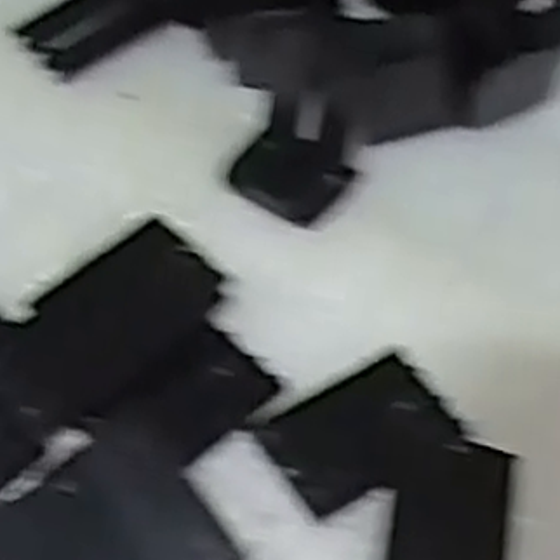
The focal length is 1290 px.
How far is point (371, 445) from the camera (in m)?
0.365
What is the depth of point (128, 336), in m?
0.385
